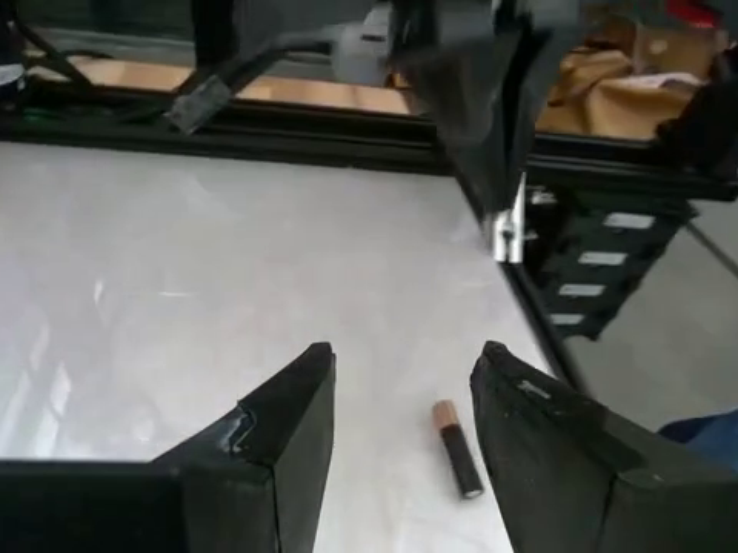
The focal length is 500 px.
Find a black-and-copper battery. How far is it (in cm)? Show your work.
Position in the image: (446, 415)
Edges: (439, 401), (473, 496)
Size in the image = √((473 − 439)² + (496 − 401)²) = 101 px
True size ≈ 4.5 cm
Depth = focal length × true size / size in the image = 500 × 4.5 / 101 = 22.3 cm
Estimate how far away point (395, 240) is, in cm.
33.2
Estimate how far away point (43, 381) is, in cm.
21.7
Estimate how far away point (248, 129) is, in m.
0.387
